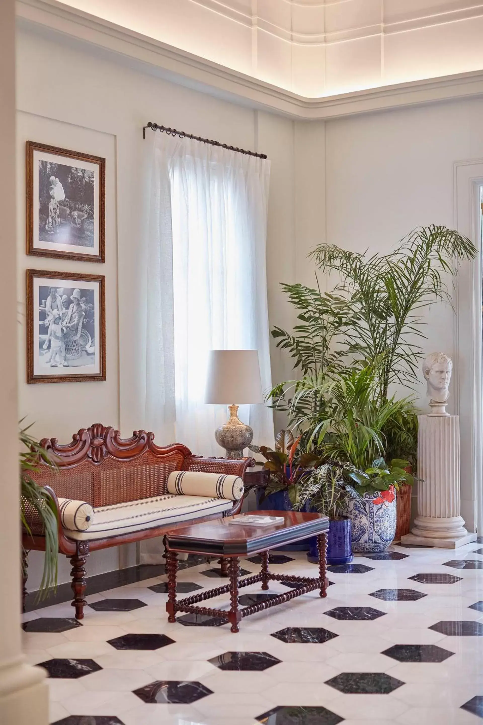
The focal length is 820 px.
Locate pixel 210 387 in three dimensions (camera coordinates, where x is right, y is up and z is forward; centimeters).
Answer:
(-23, -18, 598)

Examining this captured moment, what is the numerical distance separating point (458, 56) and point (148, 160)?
2.83m

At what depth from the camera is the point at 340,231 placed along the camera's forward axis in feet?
24.7

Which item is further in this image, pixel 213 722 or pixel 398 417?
pixel 398 417

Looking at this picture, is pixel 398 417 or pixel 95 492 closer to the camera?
pixel 95 492

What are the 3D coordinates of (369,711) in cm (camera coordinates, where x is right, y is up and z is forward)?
(51, -138, 324)

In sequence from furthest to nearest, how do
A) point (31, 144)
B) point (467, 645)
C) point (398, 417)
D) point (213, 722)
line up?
point (398, 417), point (31, 144), point (467, 645), point (213, 722)

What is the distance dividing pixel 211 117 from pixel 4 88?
460 centimetres

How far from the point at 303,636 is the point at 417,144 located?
14.9ft

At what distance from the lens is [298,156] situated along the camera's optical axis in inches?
299

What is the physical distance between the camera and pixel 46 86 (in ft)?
17.5

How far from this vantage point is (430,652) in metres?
3.95

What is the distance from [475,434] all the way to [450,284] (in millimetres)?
1269

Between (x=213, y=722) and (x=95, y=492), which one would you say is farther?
(x=95, y=492)

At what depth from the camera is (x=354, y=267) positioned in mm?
6996

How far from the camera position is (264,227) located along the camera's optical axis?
23.2 feet

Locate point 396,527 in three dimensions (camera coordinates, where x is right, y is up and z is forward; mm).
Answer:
(1253, -1326, 6625)

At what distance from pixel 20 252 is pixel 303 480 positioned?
262cm

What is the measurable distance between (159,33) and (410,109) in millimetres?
2325

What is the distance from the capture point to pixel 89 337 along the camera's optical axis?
561cm

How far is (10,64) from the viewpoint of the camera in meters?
2.36

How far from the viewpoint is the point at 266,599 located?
4.87 metres

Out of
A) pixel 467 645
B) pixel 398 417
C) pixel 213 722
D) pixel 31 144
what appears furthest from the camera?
pixel 398 417
